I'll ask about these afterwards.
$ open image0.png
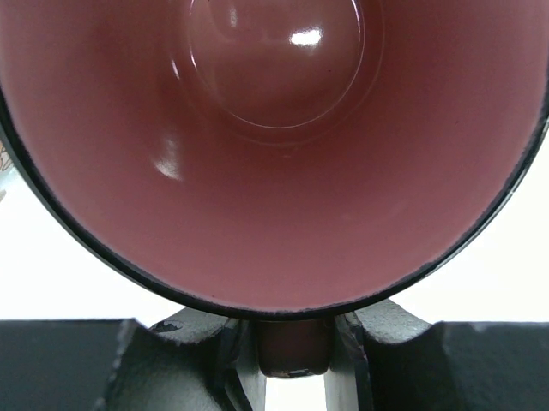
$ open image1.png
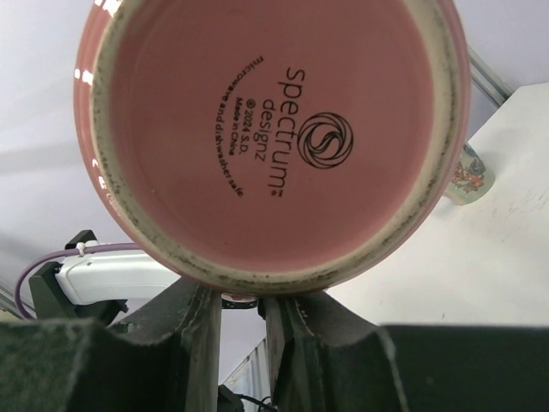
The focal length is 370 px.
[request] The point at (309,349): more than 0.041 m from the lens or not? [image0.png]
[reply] Yes.
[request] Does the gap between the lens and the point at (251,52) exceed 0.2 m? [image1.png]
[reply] No.
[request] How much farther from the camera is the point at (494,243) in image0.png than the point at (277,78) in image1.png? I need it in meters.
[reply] 0.118 m.
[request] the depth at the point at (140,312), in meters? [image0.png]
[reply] 0.231 m.
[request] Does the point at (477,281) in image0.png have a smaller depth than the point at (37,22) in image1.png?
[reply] Yes.
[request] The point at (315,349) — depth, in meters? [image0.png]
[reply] 0.095 m.
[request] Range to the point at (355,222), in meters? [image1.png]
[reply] 0.098 m.
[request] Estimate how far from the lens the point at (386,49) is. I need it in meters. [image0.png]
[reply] 0.115 m.
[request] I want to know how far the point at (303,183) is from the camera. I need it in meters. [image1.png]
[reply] 0.095 m.
